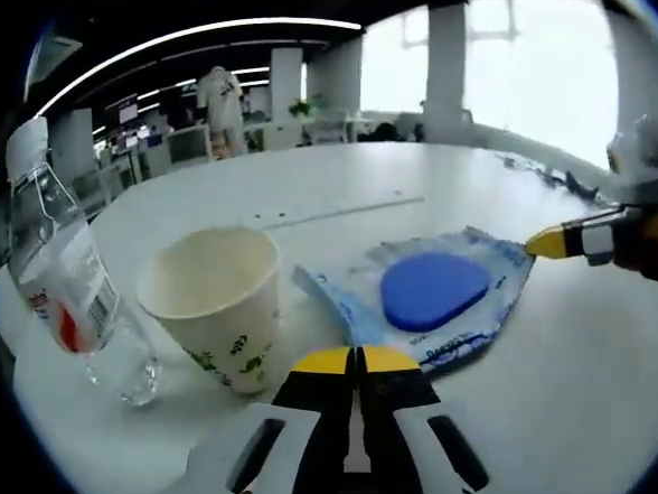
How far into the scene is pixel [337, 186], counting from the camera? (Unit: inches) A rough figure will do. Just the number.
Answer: 17
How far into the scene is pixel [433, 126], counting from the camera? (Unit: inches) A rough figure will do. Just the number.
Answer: 44
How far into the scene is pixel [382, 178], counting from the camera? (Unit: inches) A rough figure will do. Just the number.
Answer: 18
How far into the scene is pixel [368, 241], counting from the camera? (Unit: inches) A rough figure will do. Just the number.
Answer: 10
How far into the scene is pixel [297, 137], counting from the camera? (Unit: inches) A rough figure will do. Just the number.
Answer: 110
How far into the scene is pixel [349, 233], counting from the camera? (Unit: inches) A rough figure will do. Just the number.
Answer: 11
